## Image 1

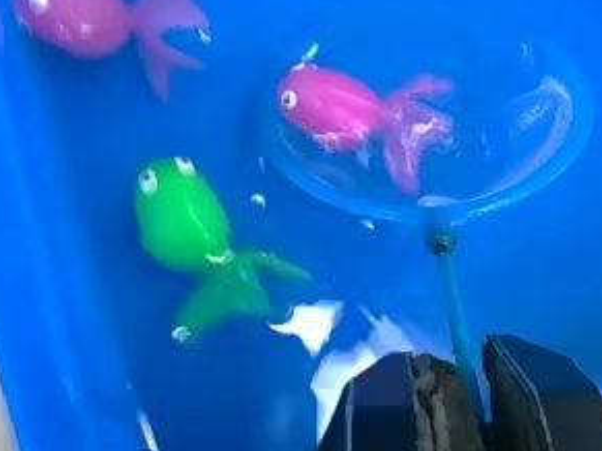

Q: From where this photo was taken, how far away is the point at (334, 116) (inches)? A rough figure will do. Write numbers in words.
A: seven inches
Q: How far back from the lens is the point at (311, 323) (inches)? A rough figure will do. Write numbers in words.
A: seven inches
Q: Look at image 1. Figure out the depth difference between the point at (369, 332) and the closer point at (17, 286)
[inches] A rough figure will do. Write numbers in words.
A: two inches
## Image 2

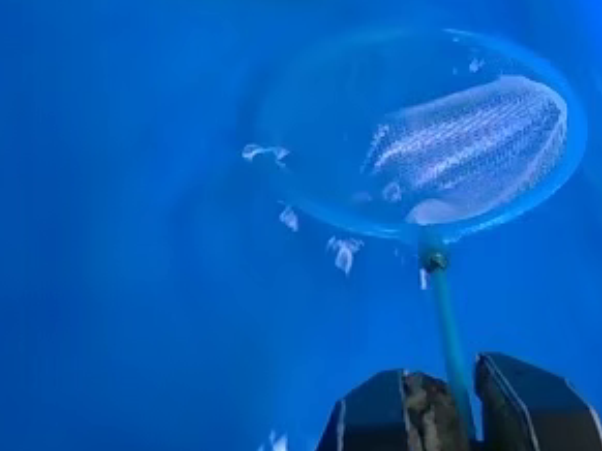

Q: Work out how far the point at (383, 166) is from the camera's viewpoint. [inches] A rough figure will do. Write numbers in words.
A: seven inches
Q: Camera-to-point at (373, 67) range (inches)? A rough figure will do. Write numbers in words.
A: seven inches
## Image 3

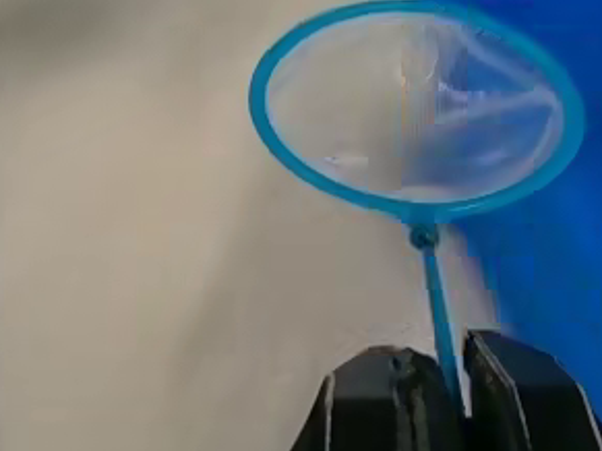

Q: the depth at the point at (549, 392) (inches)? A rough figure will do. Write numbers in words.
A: three inches
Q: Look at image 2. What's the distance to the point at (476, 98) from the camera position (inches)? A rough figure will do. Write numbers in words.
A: seven inches
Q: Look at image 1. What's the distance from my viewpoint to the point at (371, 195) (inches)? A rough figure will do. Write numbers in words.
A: seven inches
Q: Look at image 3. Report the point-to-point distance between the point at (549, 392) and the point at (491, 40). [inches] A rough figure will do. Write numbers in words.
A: five inches
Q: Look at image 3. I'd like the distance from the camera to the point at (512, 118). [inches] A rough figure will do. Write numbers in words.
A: seven inches
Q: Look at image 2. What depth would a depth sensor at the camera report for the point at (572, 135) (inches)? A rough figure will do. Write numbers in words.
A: seven inches
